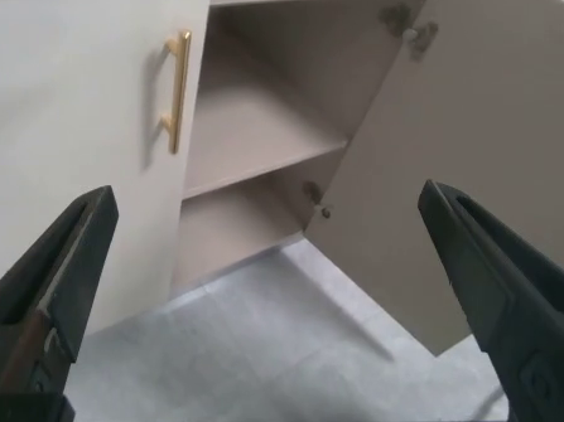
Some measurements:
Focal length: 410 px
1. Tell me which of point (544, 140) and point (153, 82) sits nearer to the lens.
point (153, 82)
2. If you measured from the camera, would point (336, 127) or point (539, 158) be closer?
point (539, 158)
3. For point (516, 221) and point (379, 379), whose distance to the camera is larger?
point (379, 379)
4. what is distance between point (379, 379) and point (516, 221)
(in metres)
0.490
